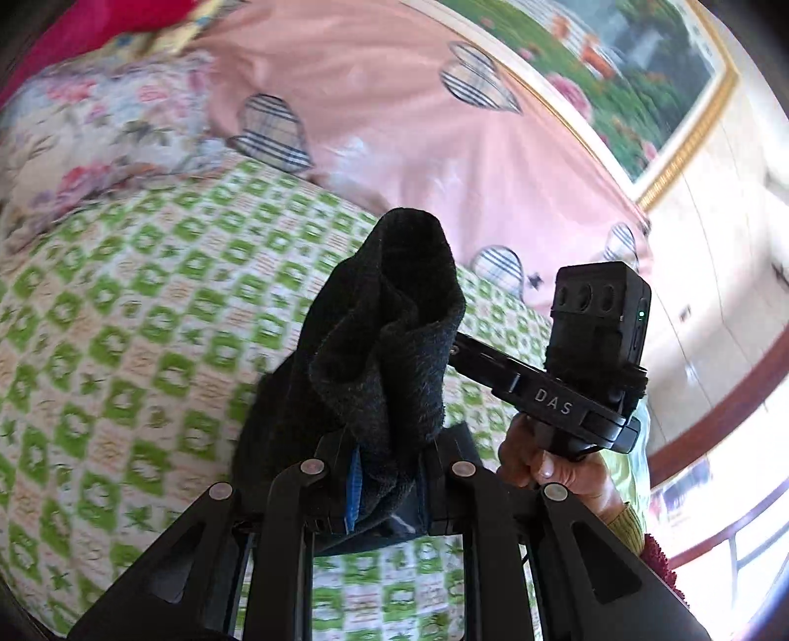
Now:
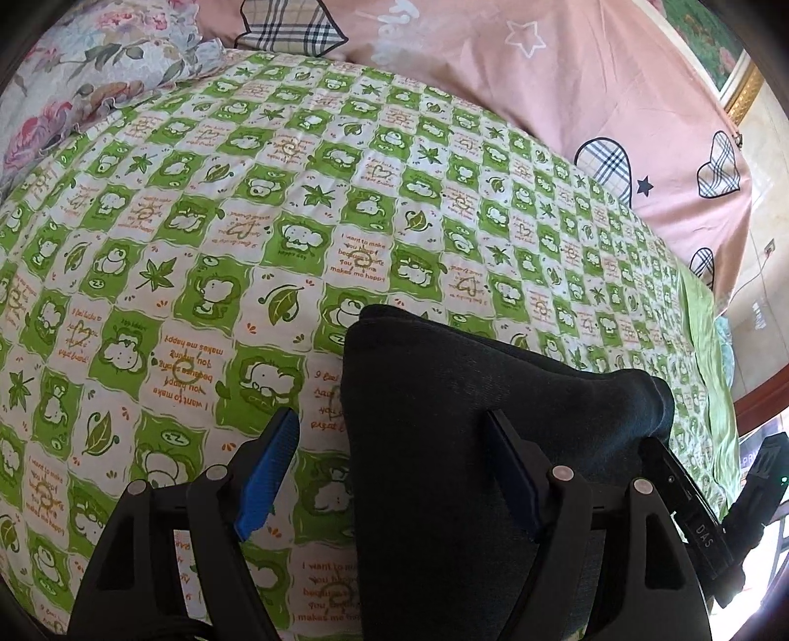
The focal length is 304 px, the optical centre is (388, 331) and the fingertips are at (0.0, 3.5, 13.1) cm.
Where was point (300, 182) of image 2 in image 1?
[270, 290]
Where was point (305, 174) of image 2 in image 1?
[273, 285]
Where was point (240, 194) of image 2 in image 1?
[237, 294]
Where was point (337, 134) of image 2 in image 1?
[294, 255]
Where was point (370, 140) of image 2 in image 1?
[314, 261]
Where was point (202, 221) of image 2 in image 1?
[216, 308]
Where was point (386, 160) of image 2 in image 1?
[322, 277]
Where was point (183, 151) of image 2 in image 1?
[198, 251]
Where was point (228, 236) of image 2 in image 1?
[231, 321]
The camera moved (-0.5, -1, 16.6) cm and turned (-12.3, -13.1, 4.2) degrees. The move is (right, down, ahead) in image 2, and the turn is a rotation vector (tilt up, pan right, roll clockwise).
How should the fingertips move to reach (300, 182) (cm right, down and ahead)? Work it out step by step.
In image 1: (270, 290)
Lens distortion: too large to triangulate
Estimated depth: about 20.0 cm
Right of the camera: about -6.6 cm
Down from the camera: about -11.1 cm
From the fingertips = (right, down, depth) - fingertips = (-6.6, -11.1, 20.0) - (0.0, 3.5, 13.1) = (-6.6, -14.6, 6.9) cm
Between the fingers? no
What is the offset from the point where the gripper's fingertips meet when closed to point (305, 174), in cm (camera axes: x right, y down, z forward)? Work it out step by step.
In image 1: (273, 285)
Lens distortion: too large to triangulate
Estimated depth: about 20.5 cm
Right of the camera: about -6.4 cm
Down from the camera: about -12.0 cm
From the fingertips = (right, down, depth) - fingertips = (-6.4, -12.0, 20.5) - (0.0, 3.5, 13.1) = (-6.4, -15.5, 7.4) cm
Between the fingers? no
